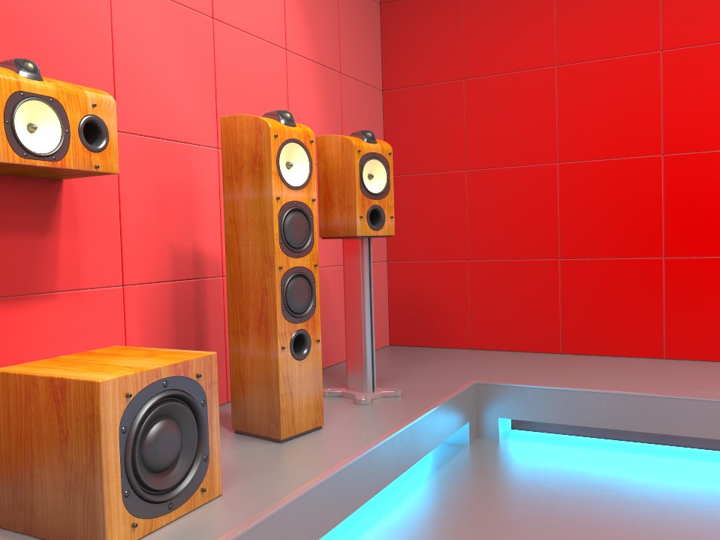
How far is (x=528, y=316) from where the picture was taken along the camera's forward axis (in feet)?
11.7

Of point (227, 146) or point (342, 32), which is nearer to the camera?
point (227, 146)

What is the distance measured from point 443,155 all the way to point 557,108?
2.17 feet

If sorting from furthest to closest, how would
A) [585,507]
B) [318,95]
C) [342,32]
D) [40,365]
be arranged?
1. [342,32]
2. [318,95]
3. [585,507]
4. [40,365]

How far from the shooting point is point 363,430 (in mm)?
2195

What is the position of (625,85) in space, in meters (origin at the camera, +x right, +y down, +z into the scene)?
(1.31, -0.91, 3.28)

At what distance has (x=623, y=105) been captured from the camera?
3291 millimetres

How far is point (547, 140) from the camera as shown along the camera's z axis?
11.4 ft

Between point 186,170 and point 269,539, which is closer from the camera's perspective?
point 269,539

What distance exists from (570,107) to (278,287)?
2.09 meters

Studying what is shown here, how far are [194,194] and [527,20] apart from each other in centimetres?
207

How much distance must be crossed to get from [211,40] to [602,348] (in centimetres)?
237

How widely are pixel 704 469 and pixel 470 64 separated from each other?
231cm

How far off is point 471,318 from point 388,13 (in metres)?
1.82

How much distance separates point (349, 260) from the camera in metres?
2.67

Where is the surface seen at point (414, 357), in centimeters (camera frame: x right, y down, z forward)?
(29, 46, 354)

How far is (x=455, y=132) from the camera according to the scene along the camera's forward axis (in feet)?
12.2

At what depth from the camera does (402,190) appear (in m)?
3.87

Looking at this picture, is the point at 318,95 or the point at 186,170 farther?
the point at 318,95

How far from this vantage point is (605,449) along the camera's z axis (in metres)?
2.70

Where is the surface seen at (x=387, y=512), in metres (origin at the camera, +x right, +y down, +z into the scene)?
(0.09, 0.78, 2.14)

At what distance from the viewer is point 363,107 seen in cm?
368

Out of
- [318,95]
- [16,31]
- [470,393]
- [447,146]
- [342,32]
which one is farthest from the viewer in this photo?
[447,146]
